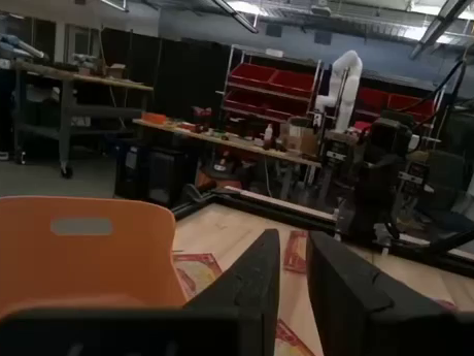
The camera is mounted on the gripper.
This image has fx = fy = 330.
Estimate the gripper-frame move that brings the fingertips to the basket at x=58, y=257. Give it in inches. left: 9.1 inches / down: 5.2 inches / forward: 8.1 inches
